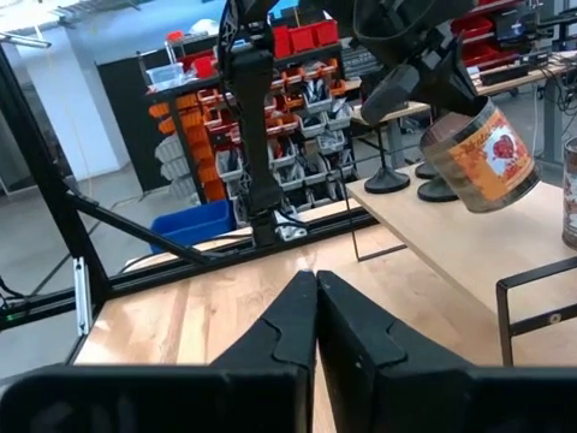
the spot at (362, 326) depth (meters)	0.070
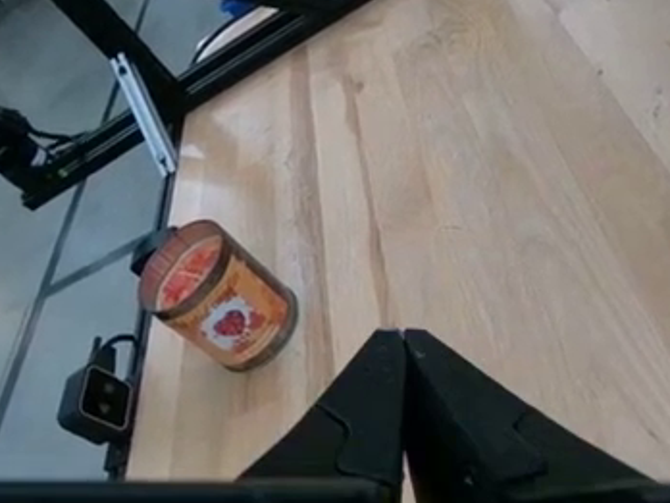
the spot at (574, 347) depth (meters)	0.335
